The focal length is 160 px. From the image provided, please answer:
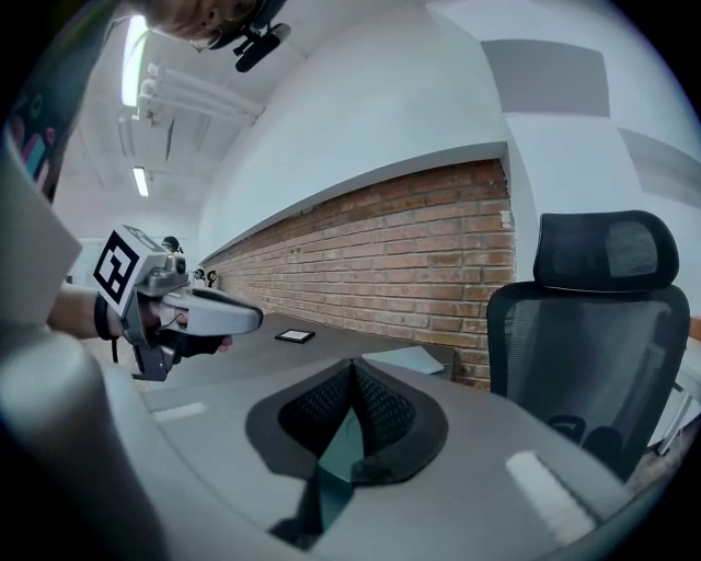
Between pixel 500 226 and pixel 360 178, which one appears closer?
pixel 500 226

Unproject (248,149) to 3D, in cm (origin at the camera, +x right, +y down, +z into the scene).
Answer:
(-109.7, -134.3, 130.3)

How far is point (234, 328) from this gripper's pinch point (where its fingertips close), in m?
0.119

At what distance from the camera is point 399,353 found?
515 mm

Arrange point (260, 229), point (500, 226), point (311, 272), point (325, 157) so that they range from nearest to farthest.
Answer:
point (500, 226) → point (325, 157) → point (311, 272) → point (260, 229)

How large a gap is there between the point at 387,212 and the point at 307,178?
44.7 cm

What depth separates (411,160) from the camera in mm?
465

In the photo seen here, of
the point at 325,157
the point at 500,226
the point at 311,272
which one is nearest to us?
the point at 500,226

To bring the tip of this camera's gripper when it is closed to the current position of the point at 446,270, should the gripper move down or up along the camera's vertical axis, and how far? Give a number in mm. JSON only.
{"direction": "up", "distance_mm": 79}

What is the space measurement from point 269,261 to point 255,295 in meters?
0.442

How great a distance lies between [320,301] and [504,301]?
814 mm

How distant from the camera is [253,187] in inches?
45.10

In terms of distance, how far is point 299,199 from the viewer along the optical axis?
781 mm

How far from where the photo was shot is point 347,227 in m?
0.777

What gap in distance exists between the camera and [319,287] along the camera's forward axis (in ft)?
2.984

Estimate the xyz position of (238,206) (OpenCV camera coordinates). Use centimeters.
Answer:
(-113.1, -70.1, 137.0)

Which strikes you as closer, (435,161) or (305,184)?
(435,161)

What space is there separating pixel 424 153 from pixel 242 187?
1632mm

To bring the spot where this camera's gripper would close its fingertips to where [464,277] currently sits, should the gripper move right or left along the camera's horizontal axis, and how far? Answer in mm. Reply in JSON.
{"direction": "right", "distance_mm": 393}

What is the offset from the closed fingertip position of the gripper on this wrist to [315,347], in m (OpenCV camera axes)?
(-0.136, 0.223, 0.501)

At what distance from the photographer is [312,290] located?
0.941 m

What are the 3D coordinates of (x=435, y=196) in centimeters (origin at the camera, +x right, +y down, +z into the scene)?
(30.6, -29.9, 53.9)

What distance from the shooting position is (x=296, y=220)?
101.0cm

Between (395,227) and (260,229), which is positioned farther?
(260,229)

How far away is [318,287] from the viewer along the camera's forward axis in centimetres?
91.3

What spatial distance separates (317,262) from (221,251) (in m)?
2.313

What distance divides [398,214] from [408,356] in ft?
1.738
